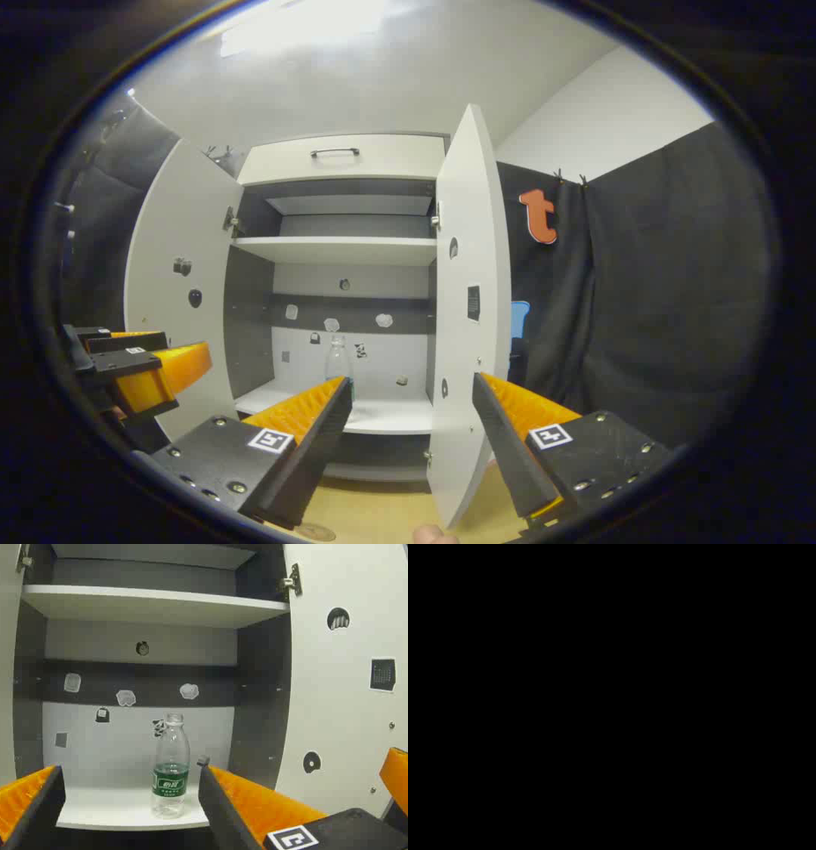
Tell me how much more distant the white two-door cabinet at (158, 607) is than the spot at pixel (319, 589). around 0.091 metres
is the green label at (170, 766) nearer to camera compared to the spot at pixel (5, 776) no
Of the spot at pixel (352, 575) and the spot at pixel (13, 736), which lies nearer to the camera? the spot at pixel (352, 575)
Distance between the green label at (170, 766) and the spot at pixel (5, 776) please around 0.261 metres
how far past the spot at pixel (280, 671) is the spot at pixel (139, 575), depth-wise around 0.081 metres
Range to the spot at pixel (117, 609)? around 0.491 metres
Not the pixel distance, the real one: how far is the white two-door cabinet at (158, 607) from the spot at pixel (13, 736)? around 0.369 metres
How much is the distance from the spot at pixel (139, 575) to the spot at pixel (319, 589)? around 0.437 metres
